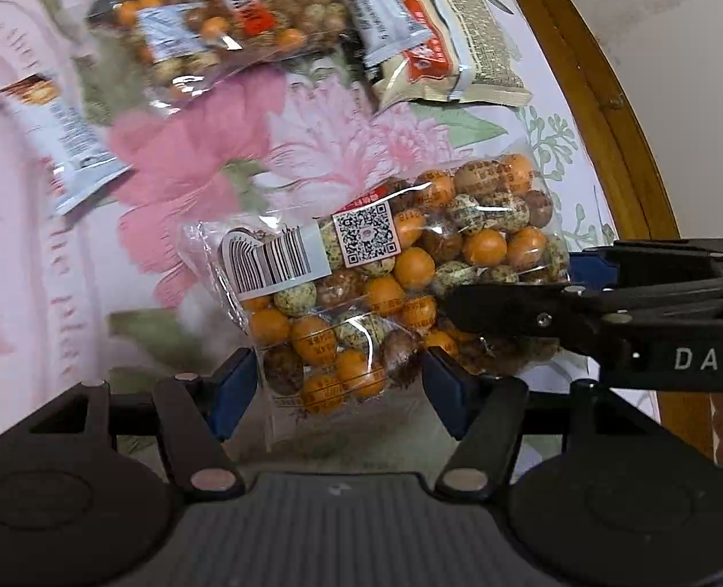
Is the point at (248,41) further back in the scene than the point at (543,23)? Yes or no? Answer: No.
Give me the range from the camera to the point at (274,308). In cm, please. Round it. Answer in a sentence. Answer: Along the camera's viewing axis, the point at (274,308) is 15 centimeters out.
How far back from the lens is the point at (396,69)? In cm, please. Round it. Answer in a sentence. Answer: The range from the camera to the point at (396,69) is 25 centimeters.
